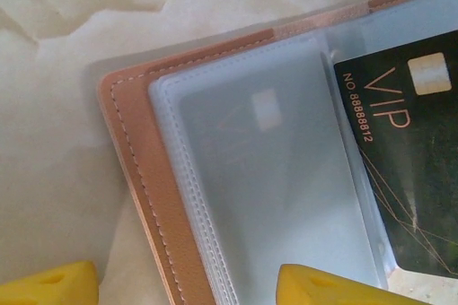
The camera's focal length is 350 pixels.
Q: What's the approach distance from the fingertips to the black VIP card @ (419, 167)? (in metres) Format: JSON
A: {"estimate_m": 0.022}
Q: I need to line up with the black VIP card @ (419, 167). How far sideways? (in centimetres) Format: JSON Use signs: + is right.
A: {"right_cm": 6.9}
